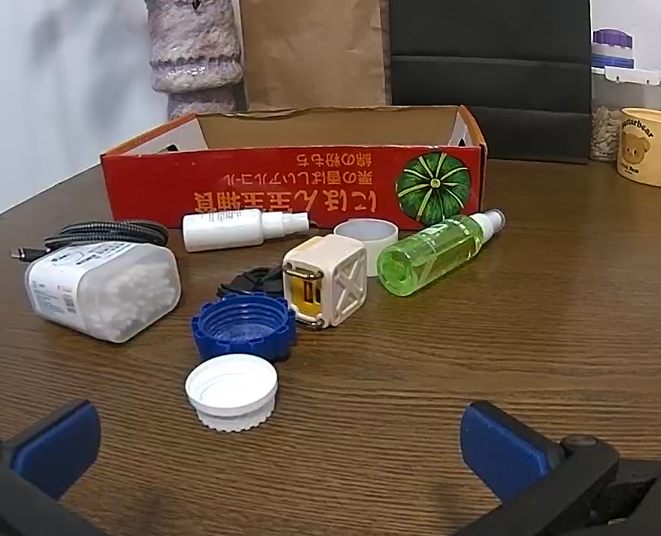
* **the white spray bottle near column 240, row 228 camera depth (centimetres):** 41.4
* **closest between the cream charger cube near column 329, row 279 and the open red cardboard box near column 288, row 184:** cream charger cube
* **straight-line distance the white spray bottle near column 240, row 228 to the blue cap near column 243, row 327 (centimetres):** 14.4
